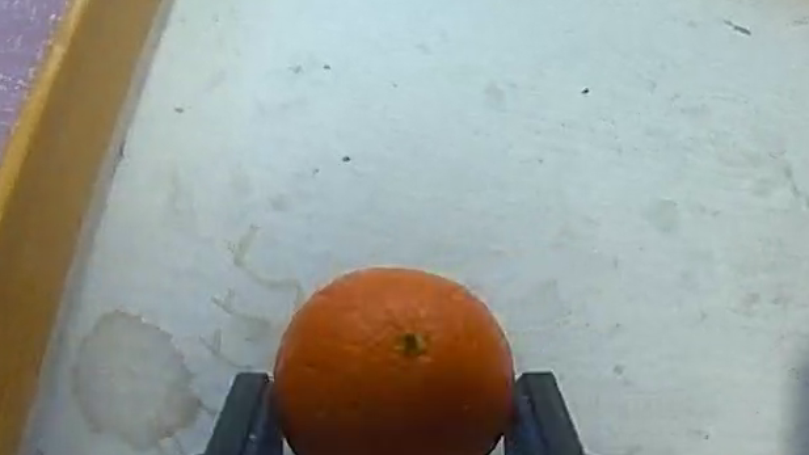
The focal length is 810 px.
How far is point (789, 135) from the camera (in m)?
0.201
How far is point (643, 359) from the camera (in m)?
0.157
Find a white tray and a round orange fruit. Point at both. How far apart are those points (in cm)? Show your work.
White tray: at (532, 19), depth ≈ 20.1 cm
Round orange fruit: at (395, 379), depth ≈ 10.3 cm
Gap in the image plane ≈ 7.7 cm
Depth gap = 20.1 - 10.3 = 9.8 cm
Distance = √(gap in the image plane² + depth gap²) = √(7.7² + 9.8²) = 12.5 cm
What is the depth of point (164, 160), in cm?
15.7
